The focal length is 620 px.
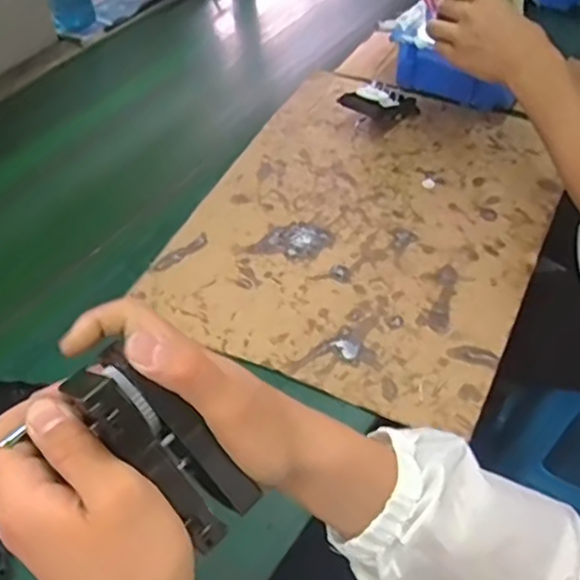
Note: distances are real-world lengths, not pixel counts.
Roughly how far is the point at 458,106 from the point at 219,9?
0.693 meters

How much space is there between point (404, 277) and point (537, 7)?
71.7cm

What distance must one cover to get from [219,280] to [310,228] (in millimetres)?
131

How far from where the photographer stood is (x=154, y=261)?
0.699 metres

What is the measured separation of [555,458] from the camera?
1114mm

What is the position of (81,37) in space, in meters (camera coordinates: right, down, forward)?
(-0.362, -0.438, 1.096)

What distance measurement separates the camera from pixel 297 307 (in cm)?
65.6

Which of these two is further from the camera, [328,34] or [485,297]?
[328,34]

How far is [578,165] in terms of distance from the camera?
640mm

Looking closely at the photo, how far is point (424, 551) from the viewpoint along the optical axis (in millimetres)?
341

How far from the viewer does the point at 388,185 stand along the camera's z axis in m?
0.789

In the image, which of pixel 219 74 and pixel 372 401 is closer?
pixel 372 401

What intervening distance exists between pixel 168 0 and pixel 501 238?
85.9 cm

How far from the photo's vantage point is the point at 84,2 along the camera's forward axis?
113.0 centimetres

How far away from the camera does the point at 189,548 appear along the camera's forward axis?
0.919ft

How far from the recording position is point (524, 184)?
0.774 m

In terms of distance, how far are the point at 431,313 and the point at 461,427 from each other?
0.130 m

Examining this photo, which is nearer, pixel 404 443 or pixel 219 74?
pixel 404 443

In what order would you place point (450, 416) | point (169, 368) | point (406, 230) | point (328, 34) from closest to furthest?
1. point (169, 368)
2. point (450, 416)
3. point (406, 230)
4. point (328, 34)

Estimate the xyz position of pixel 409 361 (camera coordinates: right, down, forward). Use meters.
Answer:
(0.116, 0.070, 0.607)

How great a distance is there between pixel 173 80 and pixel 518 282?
2.974 feet

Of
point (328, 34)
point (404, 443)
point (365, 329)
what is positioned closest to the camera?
point (404, 443)

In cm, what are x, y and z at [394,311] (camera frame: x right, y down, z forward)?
(10.8, 2.3, 64.9)
